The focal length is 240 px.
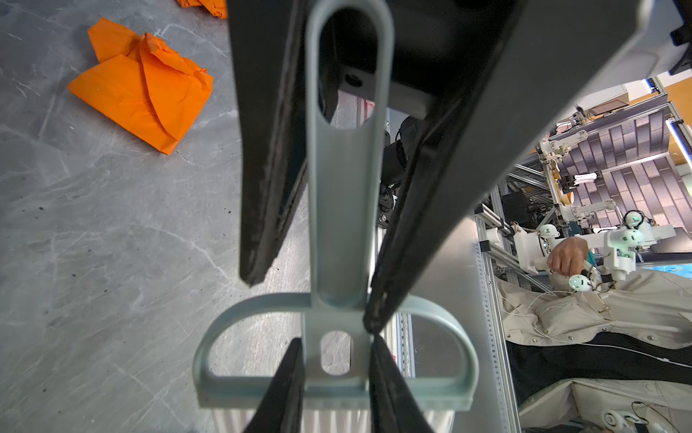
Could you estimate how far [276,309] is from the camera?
0.083 m

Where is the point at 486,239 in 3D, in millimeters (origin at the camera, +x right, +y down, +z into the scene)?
(469, 80, 761)

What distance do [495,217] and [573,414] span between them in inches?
22.20

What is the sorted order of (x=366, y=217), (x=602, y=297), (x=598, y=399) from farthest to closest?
(x=602, y=297), (x=598, y=399), (x=366, y=217)

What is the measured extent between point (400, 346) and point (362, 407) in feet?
1.071

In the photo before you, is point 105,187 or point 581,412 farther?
point 581,412

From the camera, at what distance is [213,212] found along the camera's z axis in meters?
0.248

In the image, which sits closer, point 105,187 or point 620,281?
point 105,187

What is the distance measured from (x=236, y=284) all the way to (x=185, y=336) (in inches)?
2.22

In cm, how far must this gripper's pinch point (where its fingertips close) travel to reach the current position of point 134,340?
18.7

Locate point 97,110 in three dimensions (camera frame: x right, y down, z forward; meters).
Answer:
(-0.205, -0.081, 0.206)

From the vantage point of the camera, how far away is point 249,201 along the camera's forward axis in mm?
60

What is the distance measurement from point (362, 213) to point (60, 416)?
239mm

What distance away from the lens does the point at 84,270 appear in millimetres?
179

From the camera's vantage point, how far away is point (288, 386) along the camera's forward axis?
0.077 meters

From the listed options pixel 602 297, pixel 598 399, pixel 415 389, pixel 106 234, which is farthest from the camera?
pixel 602 297

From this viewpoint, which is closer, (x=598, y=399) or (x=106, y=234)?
(x=106, y=234)

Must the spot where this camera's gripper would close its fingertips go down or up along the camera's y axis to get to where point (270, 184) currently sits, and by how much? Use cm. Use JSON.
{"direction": "up", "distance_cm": 5.7}

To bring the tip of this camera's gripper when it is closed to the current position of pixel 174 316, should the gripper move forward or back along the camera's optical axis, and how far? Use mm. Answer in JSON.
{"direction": "forward", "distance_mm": 113}

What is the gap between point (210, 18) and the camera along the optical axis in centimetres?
30.1

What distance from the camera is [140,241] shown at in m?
0.205

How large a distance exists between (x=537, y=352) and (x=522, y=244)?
0.330 meters

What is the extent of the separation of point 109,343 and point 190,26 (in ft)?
1.015

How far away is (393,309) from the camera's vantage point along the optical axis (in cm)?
6.3

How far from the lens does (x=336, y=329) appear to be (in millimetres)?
84

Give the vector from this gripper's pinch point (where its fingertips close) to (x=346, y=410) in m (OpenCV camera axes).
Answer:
(0.004, 0.021, 0.001)

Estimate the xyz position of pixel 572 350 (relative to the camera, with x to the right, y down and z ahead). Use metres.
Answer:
(0.704, 0.387, 0.725)
